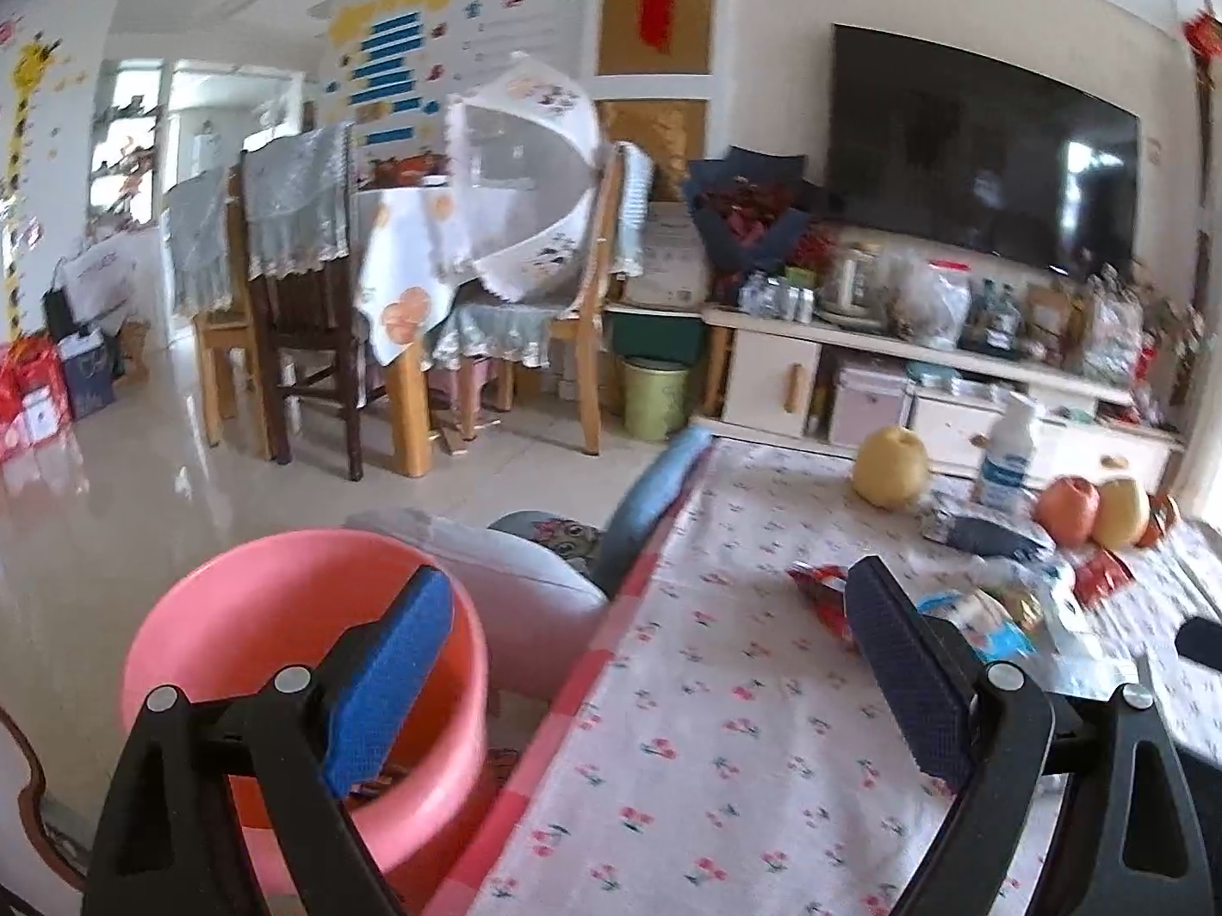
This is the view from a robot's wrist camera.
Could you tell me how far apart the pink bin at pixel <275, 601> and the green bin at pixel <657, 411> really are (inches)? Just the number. 56.2
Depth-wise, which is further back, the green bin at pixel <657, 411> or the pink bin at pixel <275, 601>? green bin
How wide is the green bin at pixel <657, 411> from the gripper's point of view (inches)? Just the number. 7.4
